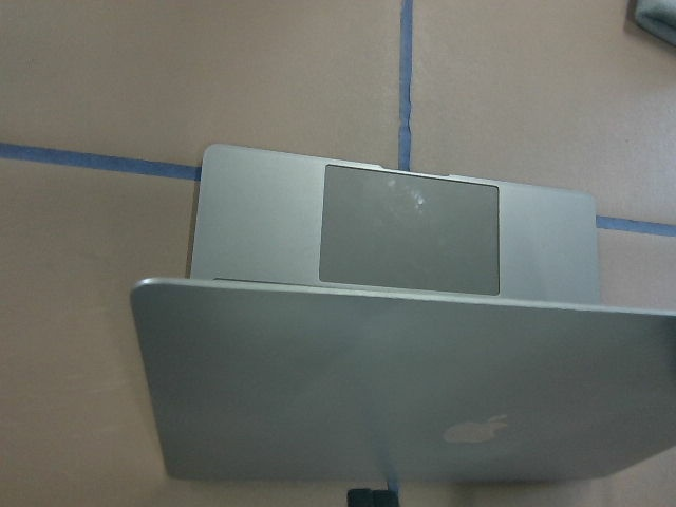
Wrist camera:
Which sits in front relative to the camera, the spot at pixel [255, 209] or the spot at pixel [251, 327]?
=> the spot at pixel [251, 327]
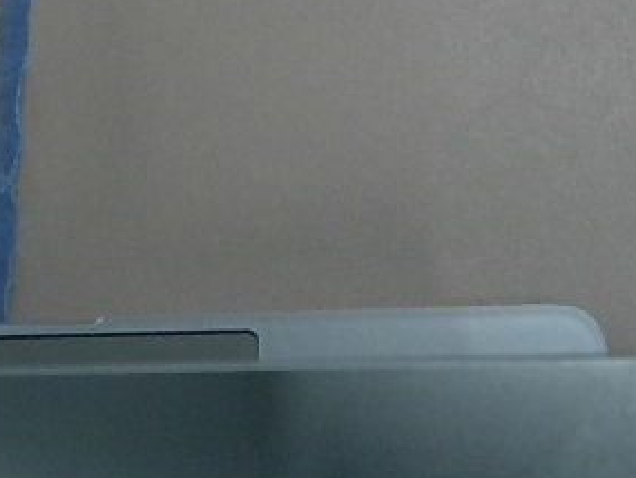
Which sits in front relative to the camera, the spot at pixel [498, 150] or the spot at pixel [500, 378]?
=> the spot at pixel [500, 378]
